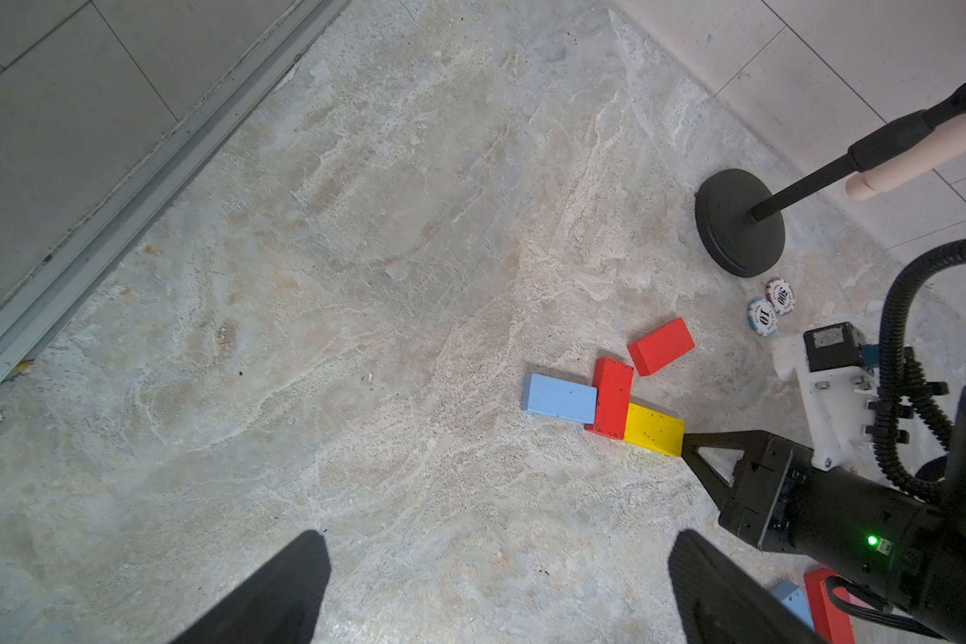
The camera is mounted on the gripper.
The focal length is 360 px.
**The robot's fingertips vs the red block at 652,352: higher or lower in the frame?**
In the frame, the robot's fingertips appear lower than the red block at 652,352.

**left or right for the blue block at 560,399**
From what I can see, right.

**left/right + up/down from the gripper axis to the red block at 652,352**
You'd move 13 centimeters to the right and 6 centimeters down.

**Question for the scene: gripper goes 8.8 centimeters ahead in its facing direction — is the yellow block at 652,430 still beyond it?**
yes

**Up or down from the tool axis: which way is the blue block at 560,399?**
Move down.

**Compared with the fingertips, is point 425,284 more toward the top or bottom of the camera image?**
Point 425,284 is nearer the top of the camera image than the fingertips.

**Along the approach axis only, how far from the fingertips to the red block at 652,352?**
21 centimeters along the approach axis.

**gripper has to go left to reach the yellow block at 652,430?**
no

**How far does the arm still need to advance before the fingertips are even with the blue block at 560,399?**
That'd be 17 centimeters.

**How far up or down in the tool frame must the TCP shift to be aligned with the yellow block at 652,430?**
You'd move 12 centimeters down.

